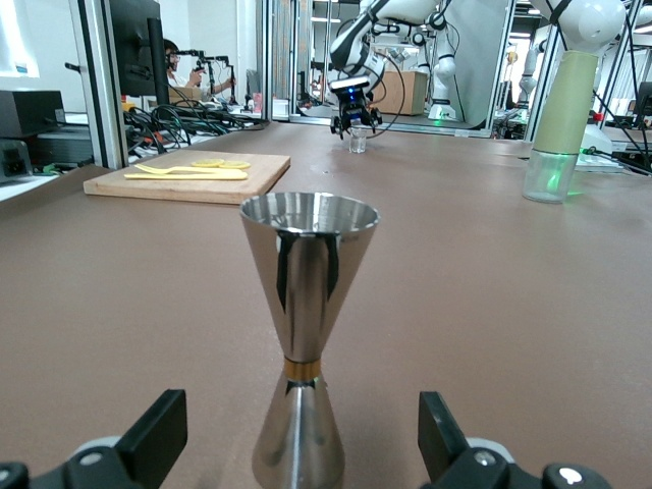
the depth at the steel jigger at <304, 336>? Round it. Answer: About 5 in
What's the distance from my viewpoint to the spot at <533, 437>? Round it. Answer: About 8 in
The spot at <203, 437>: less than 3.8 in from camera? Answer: No
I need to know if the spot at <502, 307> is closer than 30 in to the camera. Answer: Yes
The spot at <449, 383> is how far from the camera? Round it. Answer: About 9 in
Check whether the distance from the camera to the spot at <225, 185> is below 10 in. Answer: No
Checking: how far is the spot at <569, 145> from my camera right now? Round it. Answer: About 24 in
